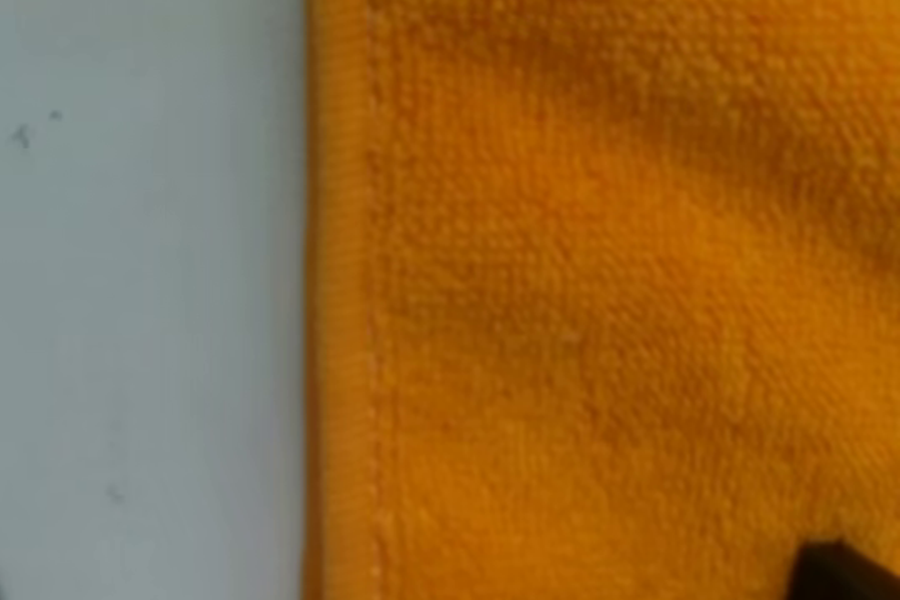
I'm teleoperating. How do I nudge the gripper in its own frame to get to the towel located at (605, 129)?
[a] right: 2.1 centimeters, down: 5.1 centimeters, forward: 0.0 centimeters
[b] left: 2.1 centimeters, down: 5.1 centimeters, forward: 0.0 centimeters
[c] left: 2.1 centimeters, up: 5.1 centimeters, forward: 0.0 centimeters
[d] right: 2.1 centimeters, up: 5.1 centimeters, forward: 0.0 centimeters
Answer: d
